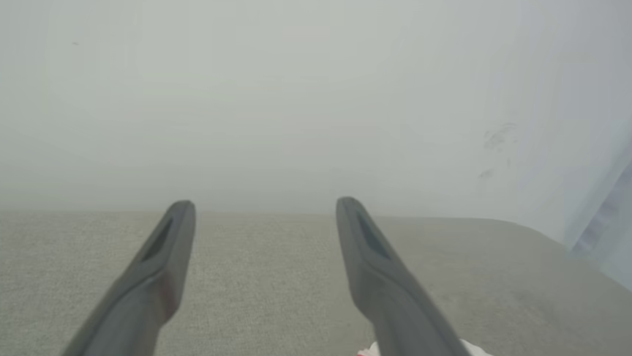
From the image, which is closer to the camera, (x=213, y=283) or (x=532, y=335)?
(x=213, y=283)

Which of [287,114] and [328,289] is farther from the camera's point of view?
[287,114]

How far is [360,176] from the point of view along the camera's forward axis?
0.751 m

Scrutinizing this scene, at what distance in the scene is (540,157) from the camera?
93.0 centimetres

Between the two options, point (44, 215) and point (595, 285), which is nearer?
point (44, 215)

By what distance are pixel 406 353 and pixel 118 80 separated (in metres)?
0.571

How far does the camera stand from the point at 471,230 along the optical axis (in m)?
0.596

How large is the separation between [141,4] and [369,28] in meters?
0.359

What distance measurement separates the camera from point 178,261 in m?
0.084

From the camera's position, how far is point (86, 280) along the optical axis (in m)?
0.293

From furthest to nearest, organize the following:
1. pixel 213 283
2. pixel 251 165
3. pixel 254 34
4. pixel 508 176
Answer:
1. pixel 508 176
2. pixel 251 165
3. pixel 254 34
4. pixel 213 283

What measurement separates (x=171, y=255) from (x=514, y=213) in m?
1.074

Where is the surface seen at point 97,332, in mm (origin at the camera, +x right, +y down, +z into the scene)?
(-39, 28, 60)

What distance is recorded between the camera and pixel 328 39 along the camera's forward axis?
60.1 centimetres

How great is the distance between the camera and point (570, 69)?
0.833 metres

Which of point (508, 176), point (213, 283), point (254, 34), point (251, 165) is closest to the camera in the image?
point (213, 283)

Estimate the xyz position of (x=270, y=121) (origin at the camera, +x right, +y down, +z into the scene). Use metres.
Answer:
(-0.080, -0.098, 0.626)

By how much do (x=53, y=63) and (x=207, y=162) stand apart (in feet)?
0.882

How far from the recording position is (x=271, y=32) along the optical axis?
22.15 inches

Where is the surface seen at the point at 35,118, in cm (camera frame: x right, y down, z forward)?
(-41.4, -8.9, 48.9)

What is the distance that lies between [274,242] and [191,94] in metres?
0.290

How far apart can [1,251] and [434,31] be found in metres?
0.706

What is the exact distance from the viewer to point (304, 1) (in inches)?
22.08
